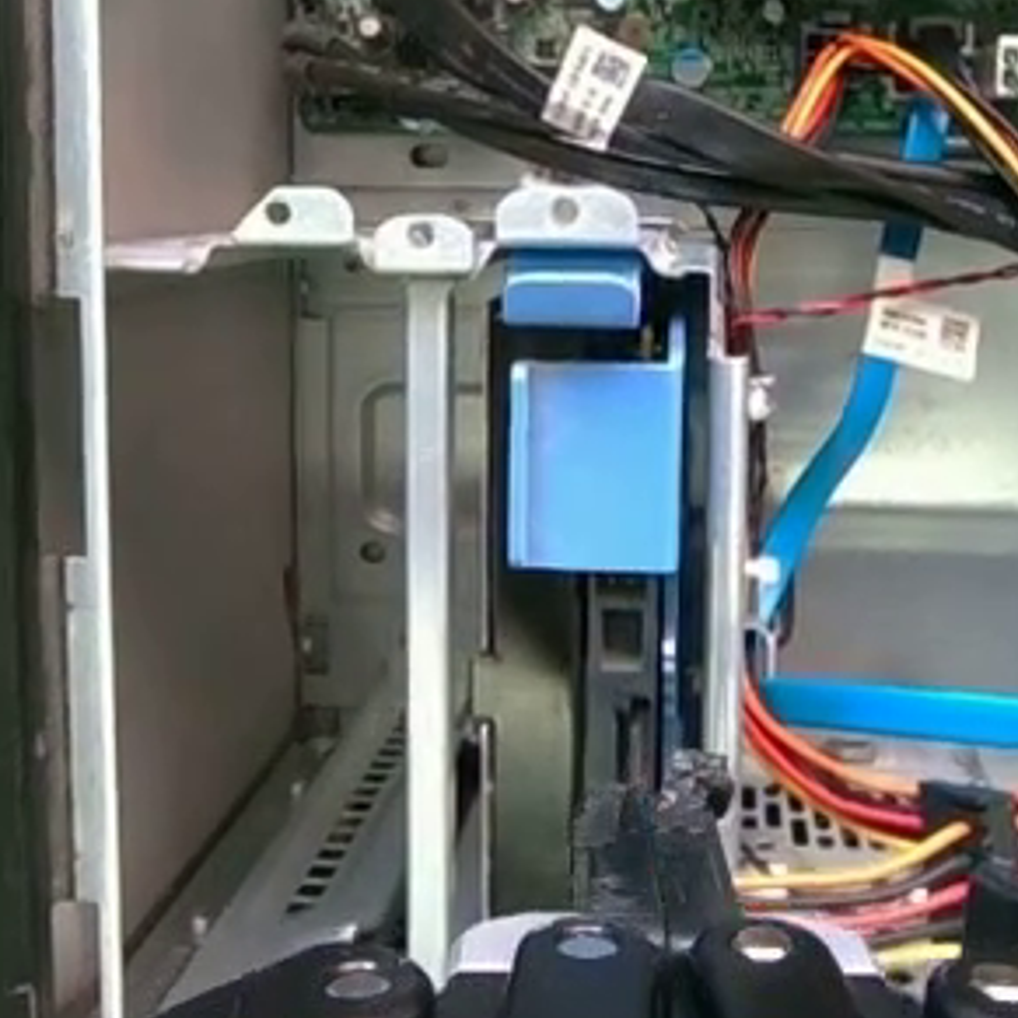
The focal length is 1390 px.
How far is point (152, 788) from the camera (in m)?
0.236
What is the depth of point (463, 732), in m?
0.183
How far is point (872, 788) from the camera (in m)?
0.220
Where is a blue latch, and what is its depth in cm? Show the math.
Pixel: (599, 428)
Endpoints: (594, 571), (598, 361)
Apparent size = √((598 − 594)² + (571 − 361)²) = 210 px
Physical size ≈ 2.6 cm
Depth = focal length × physical size / apparent size = 1390 × 2.6 / 210 = 17.2 cm
